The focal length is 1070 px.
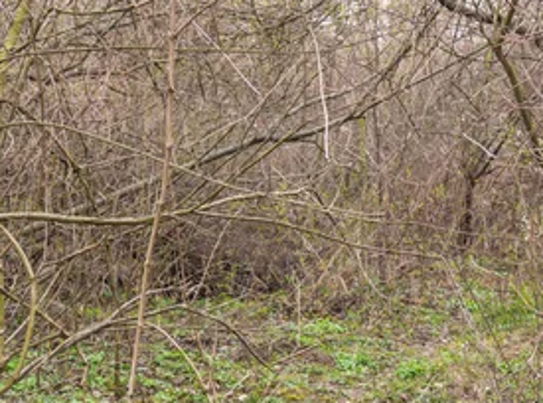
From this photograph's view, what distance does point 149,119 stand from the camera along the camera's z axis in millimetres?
6892

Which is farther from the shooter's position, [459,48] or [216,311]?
[216,311]

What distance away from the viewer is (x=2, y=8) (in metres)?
4.77

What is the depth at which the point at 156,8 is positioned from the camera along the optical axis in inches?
234

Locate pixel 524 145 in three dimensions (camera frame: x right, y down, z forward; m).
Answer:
(1.54, -0.35, 6.45)

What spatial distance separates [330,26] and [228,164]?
1315mm

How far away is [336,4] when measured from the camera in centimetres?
568

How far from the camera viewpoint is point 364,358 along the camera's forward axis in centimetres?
906

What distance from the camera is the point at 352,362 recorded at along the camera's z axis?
350 inches

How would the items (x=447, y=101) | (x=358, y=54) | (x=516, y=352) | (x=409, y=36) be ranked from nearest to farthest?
(x=409, y=36) → (x=516, y=352) → (x=358, y=54) → (x=447, y=101)

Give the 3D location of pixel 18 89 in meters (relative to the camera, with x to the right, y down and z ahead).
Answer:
(-1.08, -0.48, 4.82)

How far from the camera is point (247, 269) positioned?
11.7 m

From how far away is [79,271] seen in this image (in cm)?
696

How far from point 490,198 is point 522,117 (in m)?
2.12

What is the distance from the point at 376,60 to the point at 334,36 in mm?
374

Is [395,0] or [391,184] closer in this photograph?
[395,0]

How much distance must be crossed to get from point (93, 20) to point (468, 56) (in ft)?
6.23

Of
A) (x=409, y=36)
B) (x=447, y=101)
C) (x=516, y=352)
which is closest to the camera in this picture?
(x=409, y=36)

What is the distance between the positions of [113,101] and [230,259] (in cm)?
472

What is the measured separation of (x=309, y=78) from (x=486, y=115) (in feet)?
6.23

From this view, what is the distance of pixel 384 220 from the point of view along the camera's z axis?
3.84 metres

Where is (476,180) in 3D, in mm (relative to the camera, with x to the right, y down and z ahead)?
(1915, -199, 9884)
